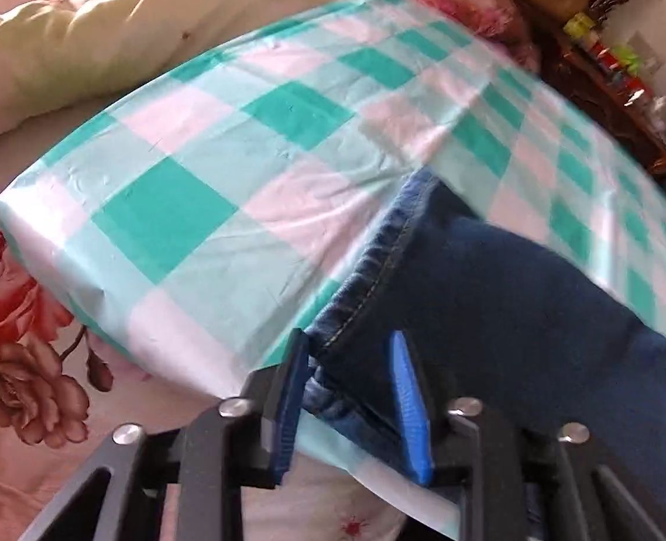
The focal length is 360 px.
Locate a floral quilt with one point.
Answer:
(61, 19)

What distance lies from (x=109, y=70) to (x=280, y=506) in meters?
0.393

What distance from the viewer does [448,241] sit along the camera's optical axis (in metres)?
0.163

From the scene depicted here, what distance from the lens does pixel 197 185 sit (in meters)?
0.164

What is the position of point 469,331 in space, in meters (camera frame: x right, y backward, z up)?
(0.060, -0.150, -0.027)

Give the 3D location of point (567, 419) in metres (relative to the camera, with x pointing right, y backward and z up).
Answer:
(0.125, -0.153, -0.083)

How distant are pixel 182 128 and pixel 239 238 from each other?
8.1 cm

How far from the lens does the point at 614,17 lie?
776 millimetres

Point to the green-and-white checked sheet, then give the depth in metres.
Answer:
(214,171), 0.170 metres

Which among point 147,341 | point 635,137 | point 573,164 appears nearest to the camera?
point 147,341

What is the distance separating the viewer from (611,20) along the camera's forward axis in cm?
79.4

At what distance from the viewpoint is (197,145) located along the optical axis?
6.94 inches

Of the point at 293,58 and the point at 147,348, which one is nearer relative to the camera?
the point at 147,348

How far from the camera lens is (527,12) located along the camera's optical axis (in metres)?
0.902

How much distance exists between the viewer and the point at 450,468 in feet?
0.208

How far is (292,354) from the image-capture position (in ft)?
0.329

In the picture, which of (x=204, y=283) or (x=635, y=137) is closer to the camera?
(x=204, y=283)

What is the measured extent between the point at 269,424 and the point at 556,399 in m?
0.160

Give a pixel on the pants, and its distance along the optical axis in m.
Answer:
(518, 328), 0.162 m

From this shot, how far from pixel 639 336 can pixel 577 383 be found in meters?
0.097
